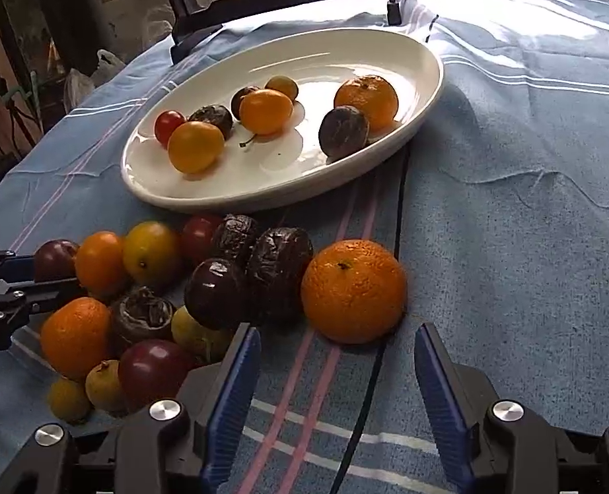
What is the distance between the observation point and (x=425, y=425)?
0.395ft

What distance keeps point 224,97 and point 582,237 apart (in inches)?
13.02

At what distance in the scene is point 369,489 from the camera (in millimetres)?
114

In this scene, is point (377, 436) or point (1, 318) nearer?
point (377, 436)

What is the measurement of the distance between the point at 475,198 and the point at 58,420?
10.12 inches

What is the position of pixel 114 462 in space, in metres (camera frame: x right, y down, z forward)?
(-0.039, 0.043, 0.067)

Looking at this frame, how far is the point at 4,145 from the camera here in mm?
2328

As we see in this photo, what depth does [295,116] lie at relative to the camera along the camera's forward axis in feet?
1.026

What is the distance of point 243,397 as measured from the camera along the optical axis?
0.098m

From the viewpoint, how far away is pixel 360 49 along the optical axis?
0.339m

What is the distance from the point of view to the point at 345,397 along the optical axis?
15.5cm

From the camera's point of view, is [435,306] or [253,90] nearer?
[435,306]

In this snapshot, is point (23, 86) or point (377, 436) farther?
point (23, 86)

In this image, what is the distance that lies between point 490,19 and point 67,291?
50.5 centimetres

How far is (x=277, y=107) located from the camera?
278 mm

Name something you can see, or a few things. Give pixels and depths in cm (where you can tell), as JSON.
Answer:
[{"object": "large mandarin", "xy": [354, 289], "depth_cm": 15.4}, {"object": "thin black cable", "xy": [374, 375]}, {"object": "blue striped tablecloth", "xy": [600, 244], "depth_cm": 15.0}]

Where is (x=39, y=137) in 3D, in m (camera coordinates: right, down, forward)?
(-1.456, -0.572, 1.819)

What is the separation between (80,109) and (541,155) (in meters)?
0.587
